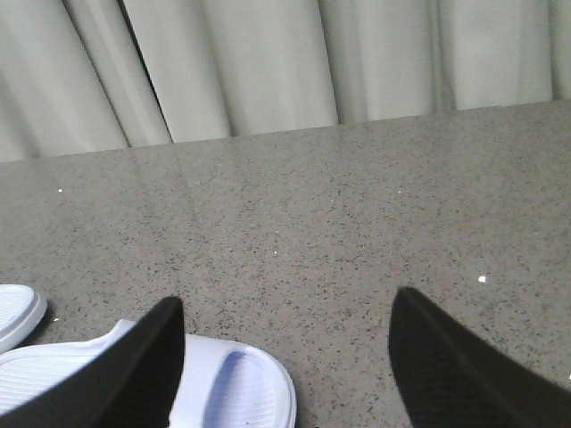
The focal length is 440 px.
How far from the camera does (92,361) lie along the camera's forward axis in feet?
0.272

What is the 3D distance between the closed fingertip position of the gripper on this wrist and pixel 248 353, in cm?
19.8

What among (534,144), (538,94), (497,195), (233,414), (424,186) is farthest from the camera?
(538,94)

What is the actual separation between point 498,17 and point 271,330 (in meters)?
0.481

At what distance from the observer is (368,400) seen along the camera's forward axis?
0.281 meters

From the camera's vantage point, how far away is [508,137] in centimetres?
53.0

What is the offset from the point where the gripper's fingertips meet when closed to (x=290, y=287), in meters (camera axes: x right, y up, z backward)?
(0.001, -0.040, -0.260)

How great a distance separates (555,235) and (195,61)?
1.593 feet

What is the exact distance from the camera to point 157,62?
0.614 metres

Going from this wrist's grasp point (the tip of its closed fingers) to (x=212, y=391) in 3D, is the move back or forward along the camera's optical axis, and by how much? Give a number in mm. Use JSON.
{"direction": "forward", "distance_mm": 149}

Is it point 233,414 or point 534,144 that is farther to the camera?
point 534,144

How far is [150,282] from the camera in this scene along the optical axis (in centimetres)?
41.6

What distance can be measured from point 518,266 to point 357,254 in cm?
13.1

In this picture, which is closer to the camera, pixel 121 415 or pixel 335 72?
pixel 121 415

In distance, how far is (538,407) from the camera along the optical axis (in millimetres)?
63

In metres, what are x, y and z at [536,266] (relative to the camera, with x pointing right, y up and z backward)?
(0.198, -0.049, -0.352)

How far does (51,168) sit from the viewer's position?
26.97 inches

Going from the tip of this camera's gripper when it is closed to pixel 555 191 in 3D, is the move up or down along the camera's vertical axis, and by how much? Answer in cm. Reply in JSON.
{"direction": "up", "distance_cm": 4.5}

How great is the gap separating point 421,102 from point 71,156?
551mm

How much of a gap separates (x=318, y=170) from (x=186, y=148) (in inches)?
9.22

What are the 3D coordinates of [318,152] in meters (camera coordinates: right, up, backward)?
(0.039, 0.070, -0.582)

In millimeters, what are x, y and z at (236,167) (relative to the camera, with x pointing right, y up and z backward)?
(-70, 50, -584)

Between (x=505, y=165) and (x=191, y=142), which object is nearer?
(x=505, y=165)

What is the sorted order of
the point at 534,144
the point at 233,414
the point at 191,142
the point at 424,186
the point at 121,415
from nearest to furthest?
the point at 121,415, the point at 233,414, the point at 424,186, the point at 534,144, the point at 191,142

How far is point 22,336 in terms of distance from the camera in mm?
368

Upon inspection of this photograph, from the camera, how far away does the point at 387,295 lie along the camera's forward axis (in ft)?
1.155

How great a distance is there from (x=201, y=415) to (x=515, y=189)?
362 mm
